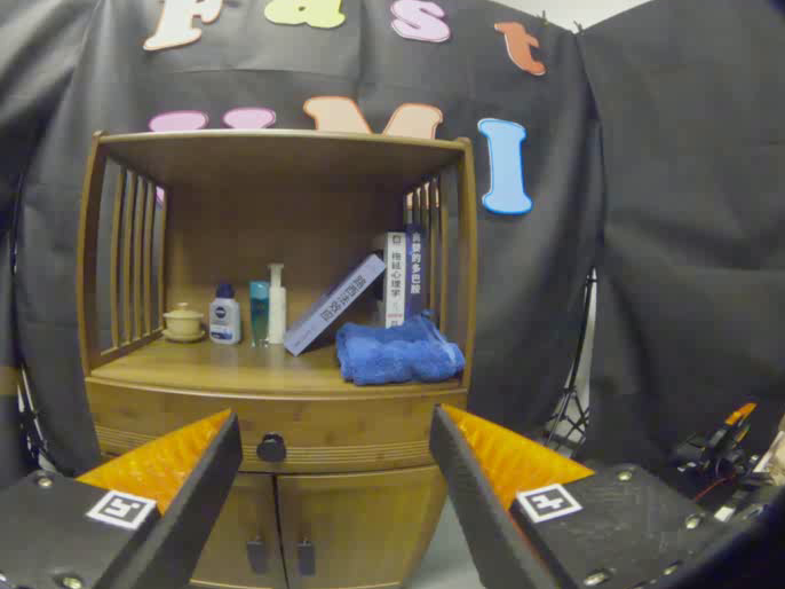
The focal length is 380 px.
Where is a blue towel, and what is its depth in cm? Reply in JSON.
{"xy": [403, 352], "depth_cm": 48.9}
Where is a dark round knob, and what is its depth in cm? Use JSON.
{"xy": [270, 447], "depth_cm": 40.9}
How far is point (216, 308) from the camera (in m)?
0.717
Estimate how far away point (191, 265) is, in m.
0.798
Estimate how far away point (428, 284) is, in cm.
66.2
